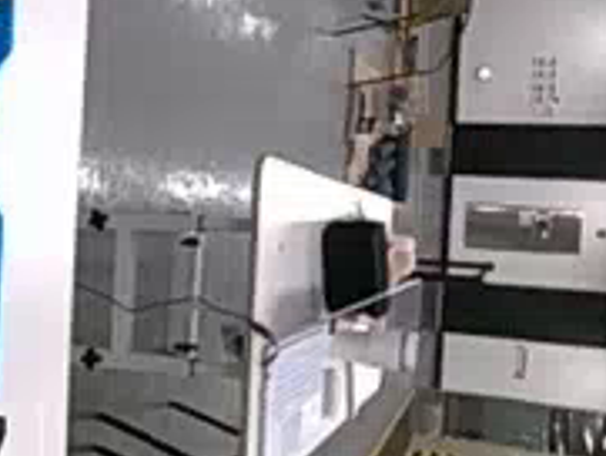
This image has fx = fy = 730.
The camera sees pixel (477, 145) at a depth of 9.3 m.
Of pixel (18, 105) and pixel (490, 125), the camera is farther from pixel (490, 125).
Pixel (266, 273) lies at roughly 1.2 m from the camera.
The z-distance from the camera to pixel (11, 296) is 0.5 m.
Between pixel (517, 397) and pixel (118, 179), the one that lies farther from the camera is pixel (517, 397).
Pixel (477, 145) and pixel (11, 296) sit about 9.1 m from each other.
